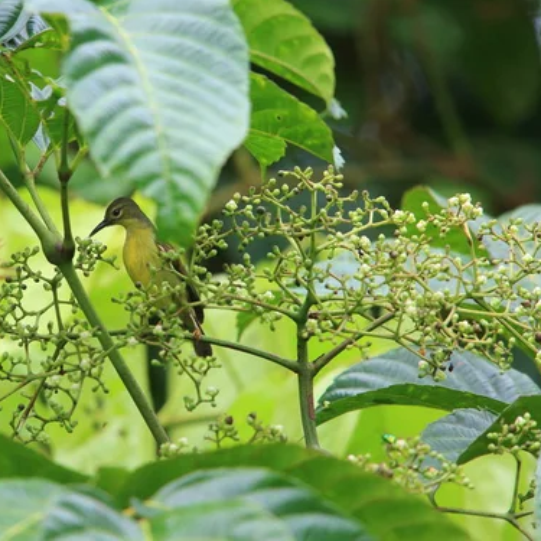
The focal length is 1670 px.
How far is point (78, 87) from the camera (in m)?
0.680
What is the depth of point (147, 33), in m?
0.708
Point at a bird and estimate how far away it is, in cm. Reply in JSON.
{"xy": [152, 263], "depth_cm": 97.8}
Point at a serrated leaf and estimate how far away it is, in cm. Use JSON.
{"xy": [423, 390], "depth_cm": 81.5}
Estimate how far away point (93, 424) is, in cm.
118.4
